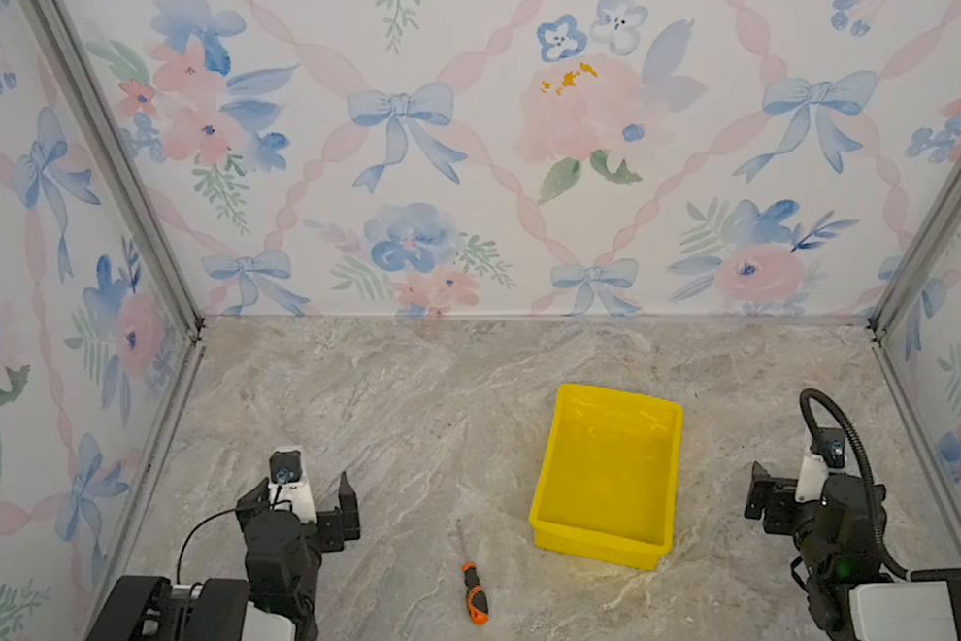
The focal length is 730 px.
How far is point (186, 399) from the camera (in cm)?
113.1
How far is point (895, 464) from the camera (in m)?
1.052
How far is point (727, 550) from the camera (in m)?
0.967
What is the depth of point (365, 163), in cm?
103.5
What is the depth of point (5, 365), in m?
0.792
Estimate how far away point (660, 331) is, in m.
1.209
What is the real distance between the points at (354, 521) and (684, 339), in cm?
63.5
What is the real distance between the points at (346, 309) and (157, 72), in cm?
44.9
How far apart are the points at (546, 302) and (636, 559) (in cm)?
49.3
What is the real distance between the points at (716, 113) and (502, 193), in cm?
31.5
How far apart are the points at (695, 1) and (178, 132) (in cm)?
69.4
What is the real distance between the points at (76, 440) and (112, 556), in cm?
17.7
